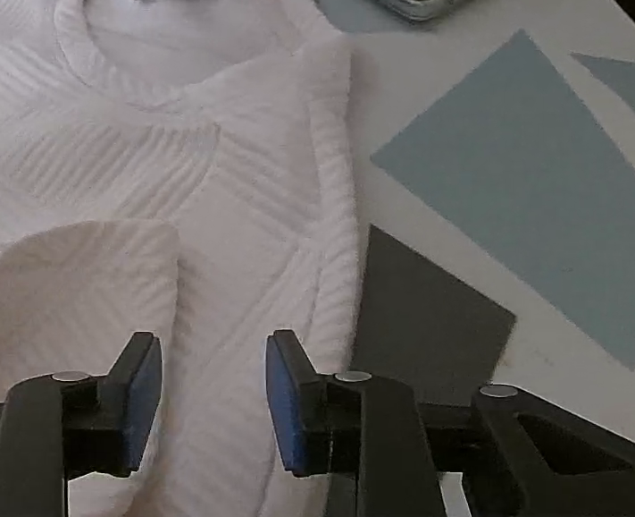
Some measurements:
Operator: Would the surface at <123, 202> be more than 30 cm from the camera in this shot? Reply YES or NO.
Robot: NO
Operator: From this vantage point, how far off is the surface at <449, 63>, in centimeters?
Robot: Roughly 28.1 cm
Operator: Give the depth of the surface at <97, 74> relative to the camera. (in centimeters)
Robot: Roughly 28.4 cm
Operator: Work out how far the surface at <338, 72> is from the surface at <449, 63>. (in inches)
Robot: Roughly 2.0 in
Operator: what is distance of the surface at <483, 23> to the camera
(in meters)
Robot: Roughly 0.295 m
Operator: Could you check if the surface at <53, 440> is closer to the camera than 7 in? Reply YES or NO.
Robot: YES
